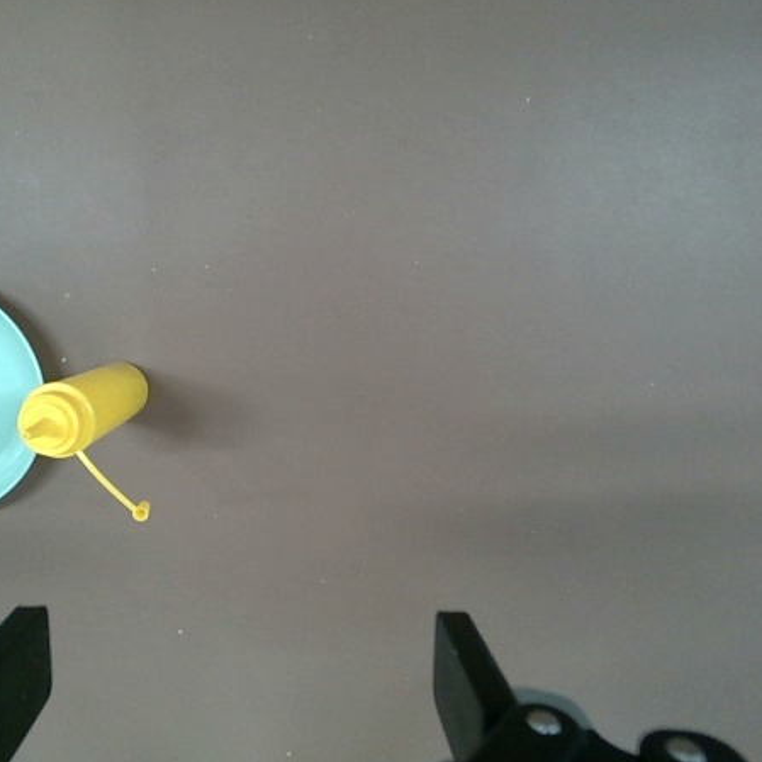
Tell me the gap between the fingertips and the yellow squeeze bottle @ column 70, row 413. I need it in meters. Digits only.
0.259
